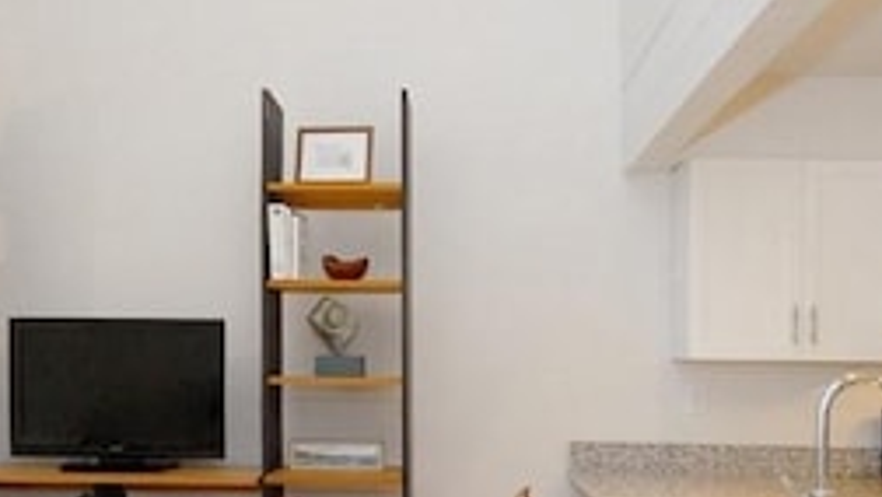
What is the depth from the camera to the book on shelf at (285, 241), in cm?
387.3
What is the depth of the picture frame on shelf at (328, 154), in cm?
402.0
